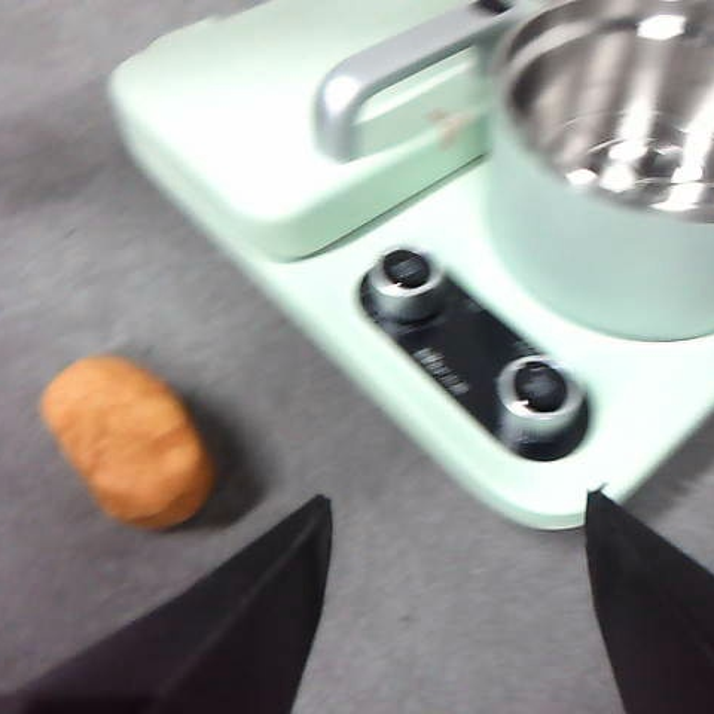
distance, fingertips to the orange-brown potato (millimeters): 226
